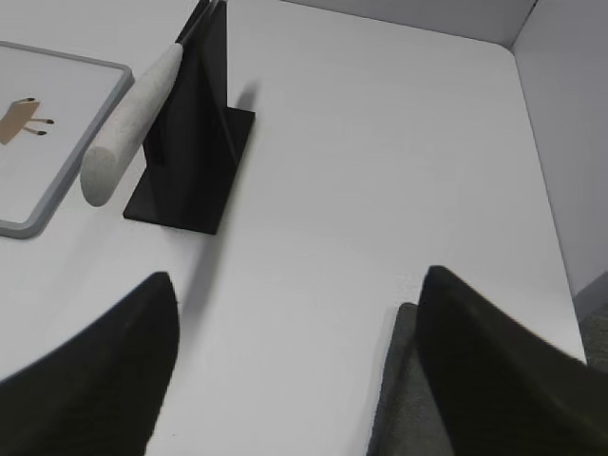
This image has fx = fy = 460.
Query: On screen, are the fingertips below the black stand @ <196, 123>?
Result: Yes.
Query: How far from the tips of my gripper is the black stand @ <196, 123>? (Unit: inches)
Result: I estimate 11.0 in.
